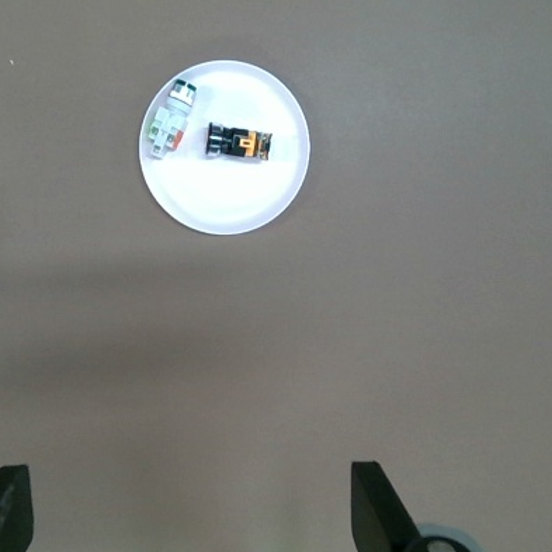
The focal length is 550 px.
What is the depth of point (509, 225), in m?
0.61
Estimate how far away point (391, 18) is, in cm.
57.5
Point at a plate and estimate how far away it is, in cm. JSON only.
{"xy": [238, 205], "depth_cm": 61.4}
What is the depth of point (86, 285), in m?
0.64
